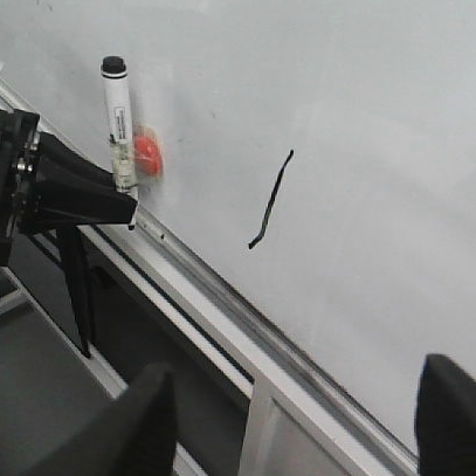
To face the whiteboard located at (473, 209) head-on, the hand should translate 70 millimetres right and 3 millimetres up.
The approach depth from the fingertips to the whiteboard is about 122 millimetres.
